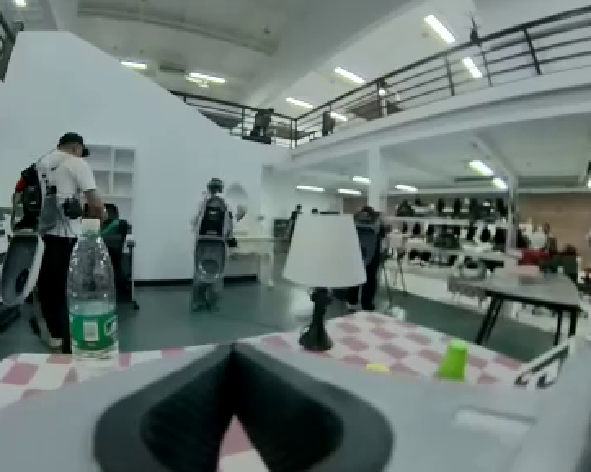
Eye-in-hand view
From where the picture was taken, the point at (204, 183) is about 307.6 centimeters away.
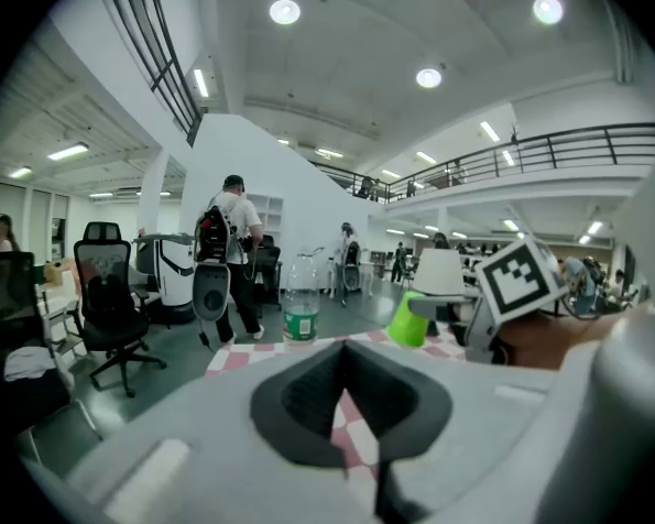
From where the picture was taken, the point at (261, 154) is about 256.6 centimeters away.
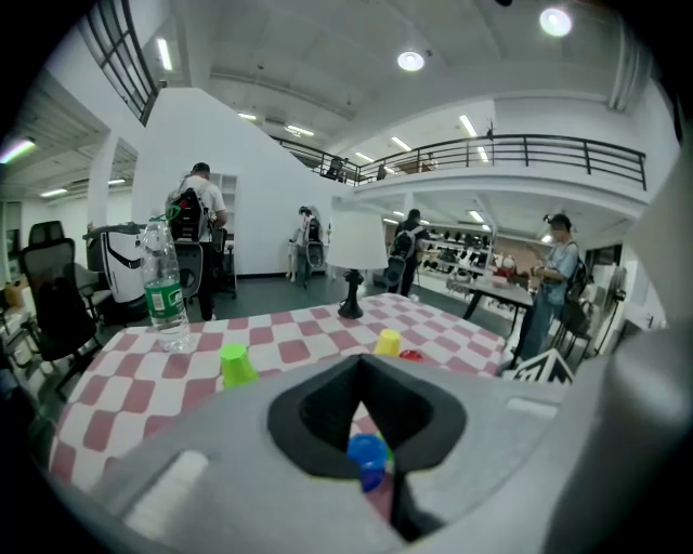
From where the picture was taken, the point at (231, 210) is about 209.3 centimeters away.
